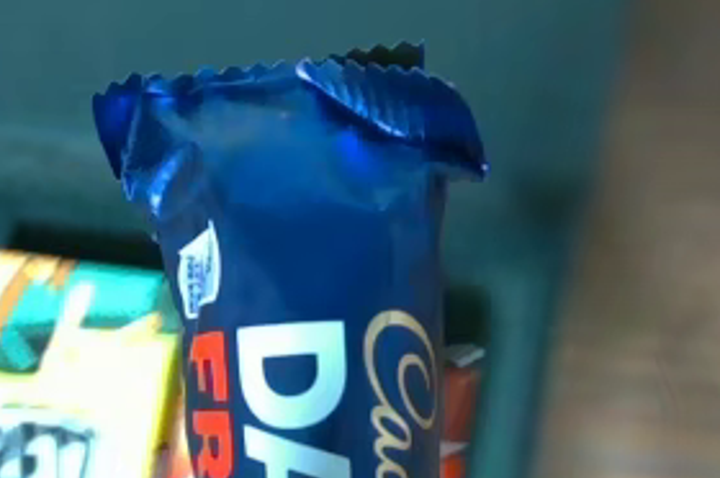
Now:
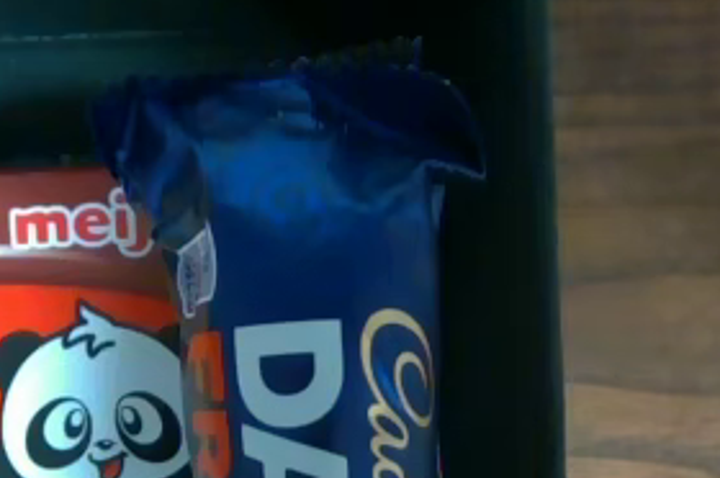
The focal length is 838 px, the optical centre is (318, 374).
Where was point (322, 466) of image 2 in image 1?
moved
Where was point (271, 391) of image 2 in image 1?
moved
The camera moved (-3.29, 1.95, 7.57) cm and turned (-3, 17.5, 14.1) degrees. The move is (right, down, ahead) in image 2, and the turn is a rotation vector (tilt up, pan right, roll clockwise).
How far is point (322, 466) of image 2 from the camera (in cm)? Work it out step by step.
Match in image 1: it moved, so can't triangulate
Depth ~ 7.9 cm
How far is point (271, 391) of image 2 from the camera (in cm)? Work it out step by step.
Match in image 1: it moved, so can't triangulate
Depth ~ 7.9 cm
